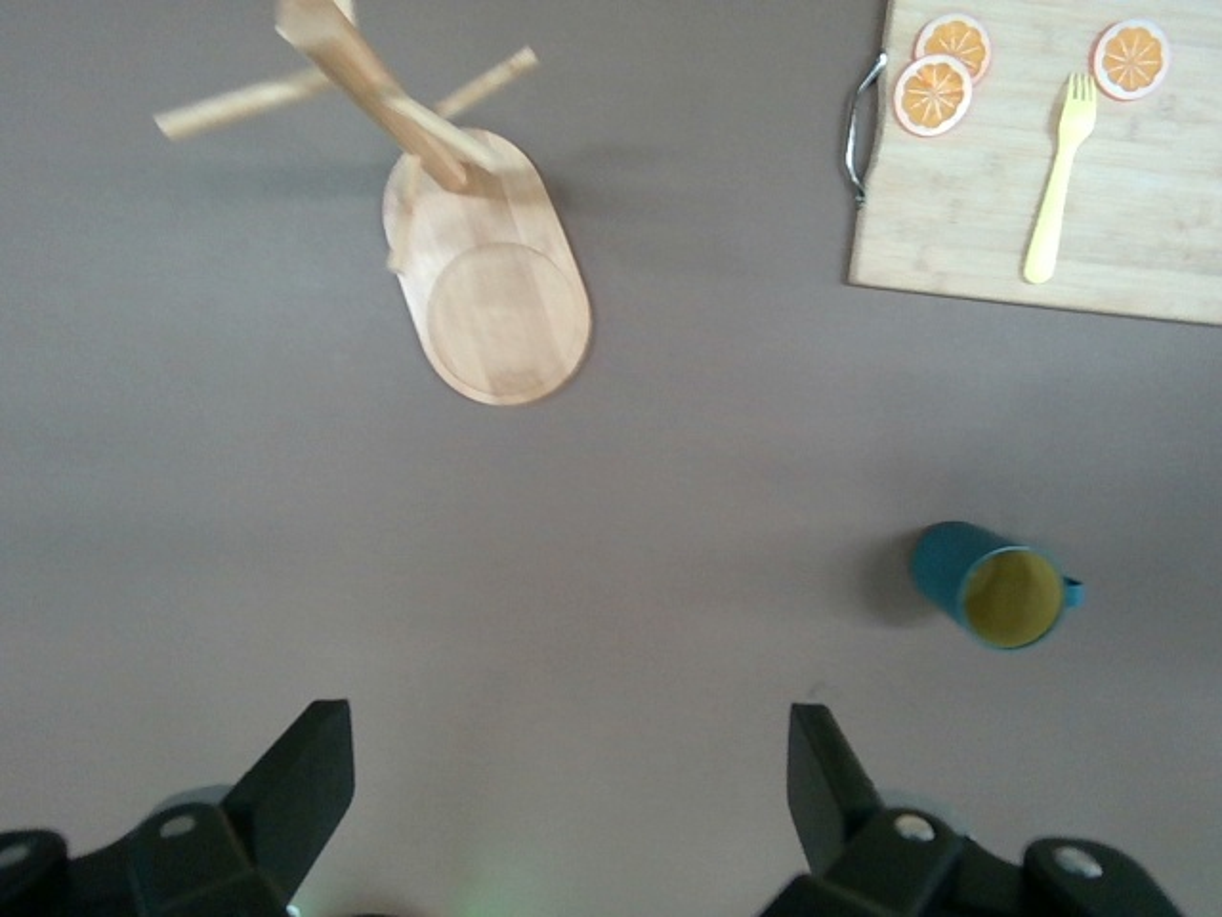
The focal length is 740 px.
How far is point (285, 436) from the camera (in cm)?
61.4
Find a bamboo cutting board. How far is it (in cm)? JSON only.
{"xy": [951, 201], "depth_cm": 57.7}
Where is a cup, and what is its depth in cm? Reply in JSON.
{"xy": [995, 583], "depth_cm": 59.8}
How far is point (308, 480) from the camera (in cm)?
62.0
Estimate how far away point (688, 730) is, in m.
0.662
